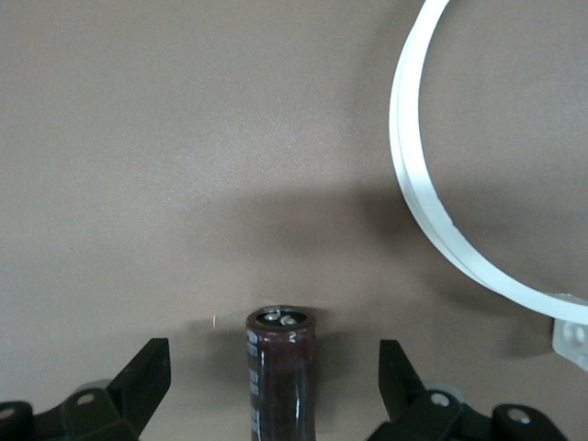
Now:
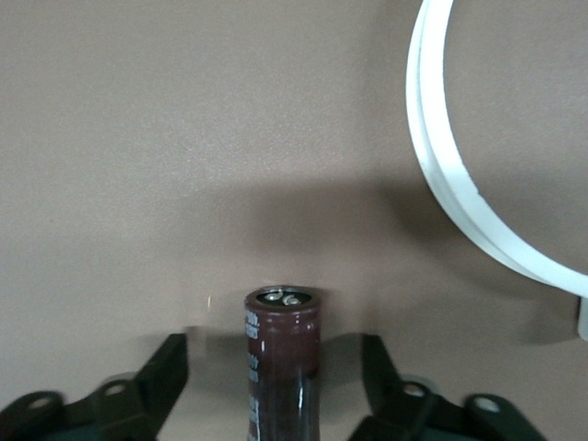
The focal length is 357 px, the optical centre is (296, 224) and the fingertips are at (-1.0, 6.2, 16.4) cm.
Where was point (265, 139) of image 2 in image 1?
[261, 152]
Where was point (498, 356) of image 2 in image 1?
[481, 368]
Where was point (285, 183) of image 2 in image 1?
[280, 195]
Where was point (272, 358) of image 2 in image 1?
[270, 374]
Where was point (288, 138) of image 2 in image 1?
[282, 150]
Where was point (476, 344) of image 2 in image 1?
[460, 358]
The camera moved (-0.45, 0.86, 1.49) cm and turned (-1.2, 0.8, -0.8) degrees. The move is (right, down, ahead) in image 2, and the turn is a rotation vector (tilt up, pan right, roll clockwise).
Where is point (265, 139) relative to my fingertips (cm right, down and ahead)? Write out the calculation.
Match in image 1: (261, 152)
Lens distortion: small
With the camera's turn undone = (261, 152) rotated by (1.2, -0.8, 0.8) degrees = (257, 144)
Disparity in x = 257 - 265 = -8 px, too small to triangulate
Depth by eye ≈ 14.6 cm
Right of the camera = (x - centre x) · depth / focal length = (265 - 296) · 14.6 / 357 = -1.3 cm
Down from the camera = (y - centre y) · depth / focal length = (139 - 224) · 14.6 / 357 = -3.5 cm
Offset = (right, down, depth) - fingertips = (-1.3, -3.5, 14.6) - (-1.0, 6.2, 16.4) = (-0.3, -9.7, -1.8) cm
Between the fingers? no
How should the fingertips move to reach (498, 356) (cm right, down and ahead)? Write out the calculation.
Match in image 1: (481, 368)
Lens distortion: small
With the camera's turn undone = (481, 368) rotated by (1.2, -0.8, 0.8) degrees = (471, 361)
Disparity in x = 471 - 498 = -27 px
Pixels from centre = 471 - 296 = 175 px
Depth = (focal length · move right - pixels from centre · move ahead) / disparity = (357 · (-0.45) - 175 · 1.49) / (-27) = (-160.65 - 260.75) / (-27) = -421.4 / (-27) = 15.6 cm
Right of the camera = (x - centre x) · depth / focal length = (498 - 296) · 15.6 / 357 = 8.8 cm
Down from the camera = (y - centre y) · depth / focal length = (356 - 224) · 15.6 / 357 = 5.8 cm
Offset = (right, down, depth) - fingertips = (8.8, 5.8, 15.6) - (-1.0, 6.2, 16.4) = (9.8, -0.4, -0.8) cm
Between the fingers? no
